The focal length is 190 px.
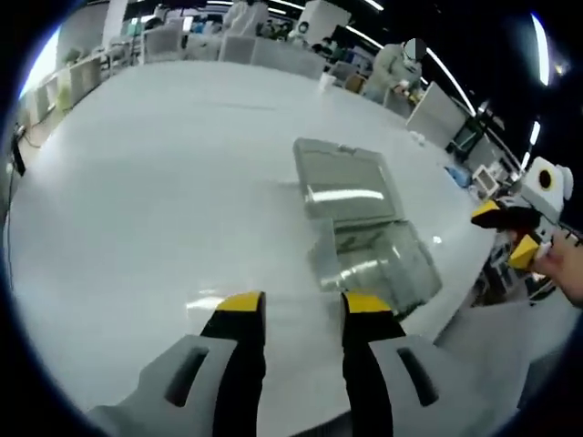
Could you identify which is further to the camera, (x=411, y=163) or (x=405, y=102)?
(x=405, y=102)

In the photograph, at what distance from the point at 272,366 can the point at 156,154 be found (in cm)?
31.9

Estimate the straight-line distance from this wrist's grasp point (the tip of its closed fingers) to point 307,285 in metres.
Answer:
0.081

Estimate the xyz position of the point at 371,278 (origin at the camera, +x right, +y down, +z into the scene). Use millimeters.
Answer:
(94, 88, 230)

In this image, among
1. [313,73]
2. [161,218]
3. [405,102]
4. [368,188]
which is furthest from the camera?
[405,102]

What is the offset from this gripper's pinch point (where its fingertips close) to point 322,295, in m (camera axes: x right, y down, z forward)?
(0.028, 0.041, 0.071)

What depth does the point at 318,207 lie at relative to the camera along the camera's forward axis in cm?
21.4

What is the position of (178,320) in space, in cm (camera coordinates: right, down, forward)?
(-10.8, 9.9, 12.8)

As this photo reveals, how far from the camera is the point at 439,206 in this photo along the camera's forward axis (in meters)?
0.465

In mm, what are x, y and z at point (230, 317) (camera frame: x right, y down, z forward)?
(-31, 49, 76)

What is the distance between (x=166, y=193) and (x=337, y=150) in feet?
0.770

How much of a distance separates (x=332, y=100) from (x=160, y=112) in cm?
65.8

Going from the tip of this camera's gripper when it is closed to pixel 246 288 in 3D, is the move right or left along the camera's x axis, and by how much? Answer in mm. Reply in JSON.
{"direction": "left", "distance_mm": 49}

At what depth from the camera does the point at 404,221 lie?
253 mm

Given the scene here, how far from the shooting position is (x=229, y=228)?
207 mm

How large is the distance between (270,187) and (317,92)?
674 millimetres

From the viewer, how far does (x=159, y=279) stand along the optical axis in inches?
5.62

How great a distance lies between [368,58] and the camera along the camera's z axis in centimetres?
334.9

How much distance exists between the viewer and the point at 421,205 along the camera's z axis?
1.352 ft

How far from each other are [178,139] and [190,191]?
128mm

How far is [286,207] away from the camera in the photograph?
257 millimetres

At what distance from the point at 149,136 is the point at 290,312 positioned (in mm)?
356

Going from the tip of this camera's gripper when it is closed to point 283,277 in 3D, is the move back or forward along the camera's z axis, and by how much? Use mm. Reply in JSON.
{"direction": "forward", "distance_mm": 71}

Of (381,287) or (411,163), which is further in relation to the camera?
(411,163)

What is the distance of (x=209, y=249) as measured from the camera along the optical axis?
18.4cm

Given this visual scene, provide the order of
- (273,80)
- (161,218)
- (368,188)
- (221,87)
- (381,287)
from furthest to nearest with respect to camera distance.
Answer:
(273,80), (221,87), (368,188), (381,287), (161,218)

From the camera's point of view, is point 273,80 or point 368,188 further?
point 273,80
